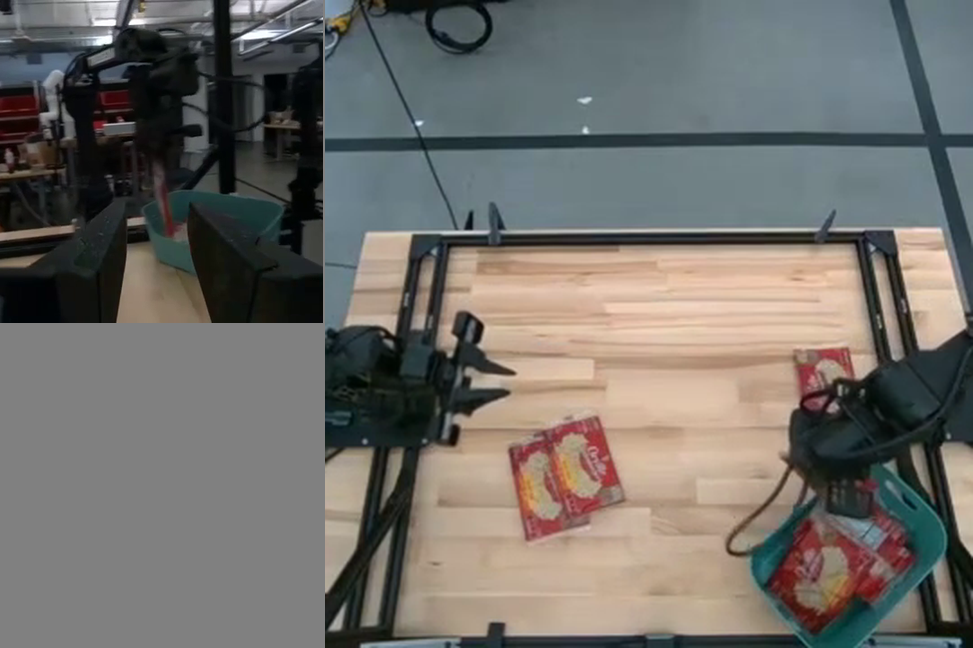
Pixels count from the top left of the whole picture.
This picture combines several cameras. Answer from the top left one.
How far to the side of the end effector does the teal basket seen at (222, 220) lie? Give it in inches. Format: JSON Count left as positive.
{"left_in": -0.6}
